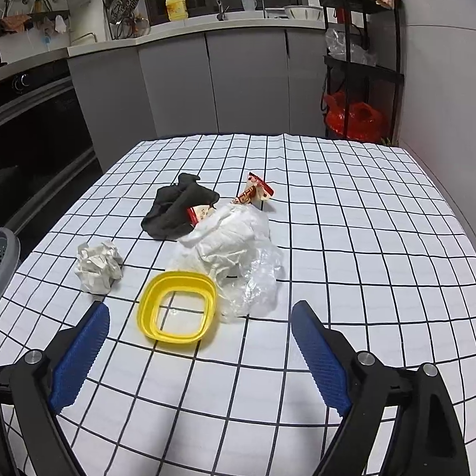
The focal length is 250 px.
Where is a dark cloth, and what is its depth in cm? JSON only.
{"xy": [168, 220], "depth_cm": 30.8}
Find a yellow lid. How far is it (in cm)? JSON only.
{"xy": [174, 280], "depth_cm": 24.9}
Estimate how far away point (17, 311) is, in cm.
26.2
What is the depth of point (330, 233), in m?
0.29
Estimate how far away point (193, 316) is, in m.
0.23
